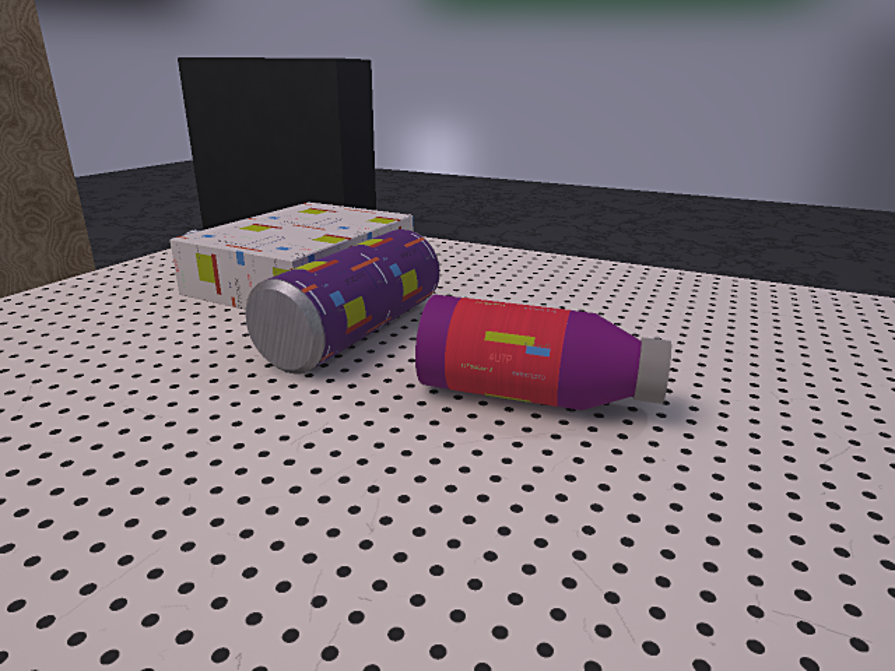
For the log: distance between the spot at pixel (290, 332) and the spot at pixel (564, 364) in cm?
14.0 cm

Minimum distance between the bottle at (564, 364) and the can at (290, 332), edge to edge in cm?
4.2 cm

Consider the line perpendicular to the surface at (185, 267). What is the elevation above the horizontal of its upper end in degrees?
0 deg

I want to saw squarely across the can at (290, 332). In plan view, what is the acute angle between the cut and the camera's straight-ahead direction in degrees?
63 deg

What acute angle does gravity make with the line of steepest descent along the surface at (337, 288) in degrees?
44 deg

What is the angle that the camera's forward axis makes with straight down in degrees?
67 deg

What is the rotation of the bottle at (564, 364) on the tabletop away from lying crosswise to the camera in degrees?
17 deg

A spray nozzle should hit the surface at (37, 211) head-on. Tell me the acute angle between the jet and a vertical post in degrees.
90 deg

